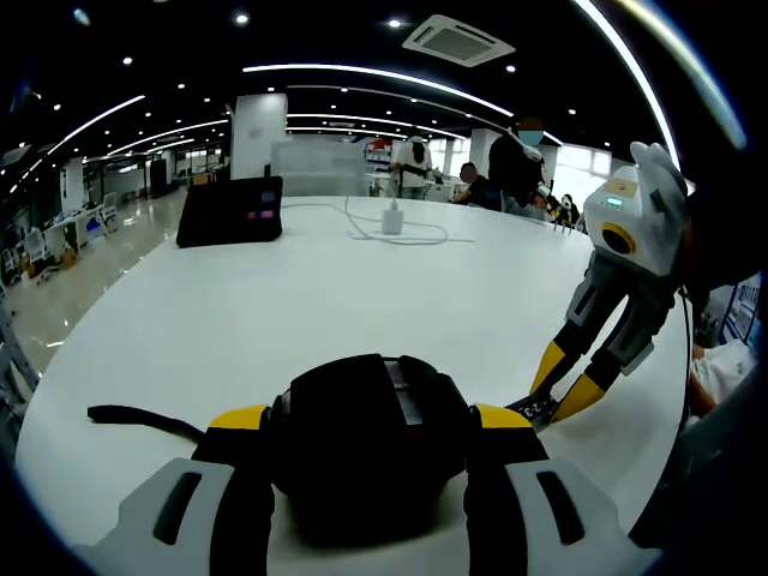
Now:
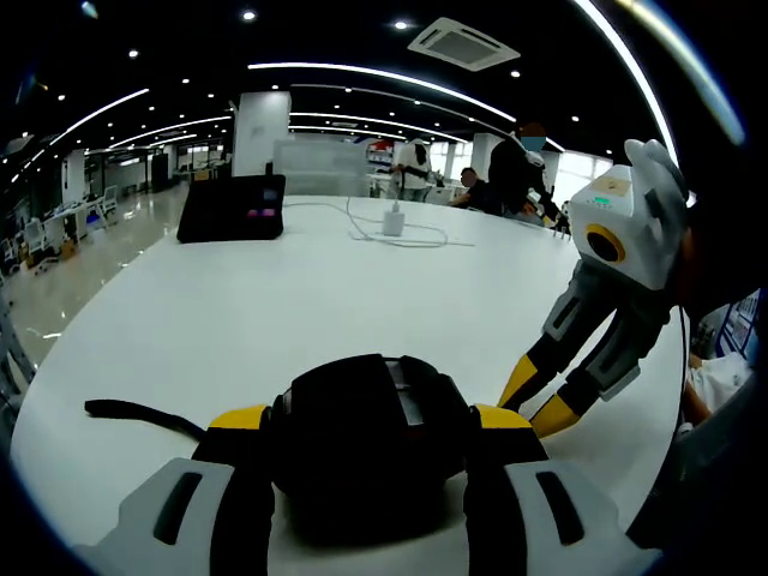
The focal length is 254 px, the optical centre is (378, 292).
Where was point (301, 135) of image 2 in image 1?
[299, 136]
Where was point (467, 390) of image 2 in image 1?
[469, 389]
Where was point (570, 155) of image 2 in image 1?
[568, 148]
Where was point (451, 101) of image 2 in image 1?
[448, 98]
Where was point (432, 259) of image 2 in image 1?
[432, 257]
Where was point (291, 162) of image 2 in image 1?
[289, 164]
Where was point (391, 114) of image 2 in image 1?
[388, 113]
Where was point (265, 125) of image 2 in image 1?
[262, 127]
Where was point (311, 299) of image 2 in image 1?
[311, 299]
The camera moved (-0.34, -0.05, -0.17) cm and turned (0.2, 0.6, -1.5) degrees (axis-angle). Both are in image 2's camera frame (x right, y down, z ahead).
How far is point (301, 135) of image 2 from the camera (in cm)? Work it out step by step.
In image 1: (299, 136)
Lens distortion: too large to triangulate
Depth by eye: about 498.2 cm
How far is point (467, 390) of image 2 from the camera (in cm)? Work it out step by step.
In image 1: (469, 389)
Lens distortion: too large to triangulate
Depth by eye: about 19.3 cm
